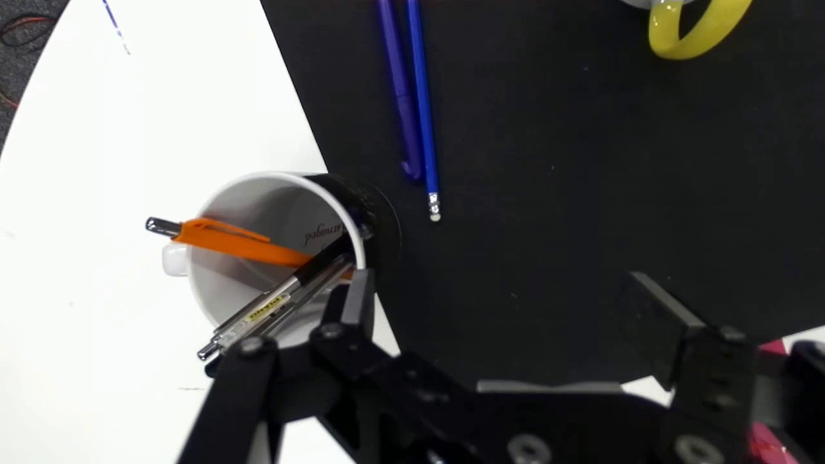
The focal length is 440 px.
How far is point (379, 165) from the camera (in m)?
0.292
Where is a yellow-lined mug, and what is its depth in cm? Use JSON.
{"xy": [668, 46], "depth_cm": 23.6}
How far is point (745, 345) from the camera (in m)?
0.105
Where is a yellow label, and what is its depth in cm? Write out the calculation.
Location: (265, 310)
Endpoints: (248, 321), (288, 294)
Span in the image = √((288 - 248)² + (321 - 294)²) = 48 px
Actual span ≈ 2.3 cm
Depth = focal length · actual span / span in the image = 440 · 2.3 / 48 = 21.1 cm
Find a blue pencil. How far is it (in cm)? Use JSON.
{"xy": [419, 63], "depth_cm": 27.7}
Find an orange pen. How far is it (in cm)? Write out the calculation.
Location: (202, 232)
Endpoints: (147, 219), (309, 258)
Span in the image = √((309 - 147)² + (258 - 219)²) = 167 px
Actual span ≈ 8.4 cm
Depth = focal length · actual span / span in the image = 440 · 8.4 / 167 = 22.1 cm
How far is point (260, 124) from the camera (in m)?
0.301
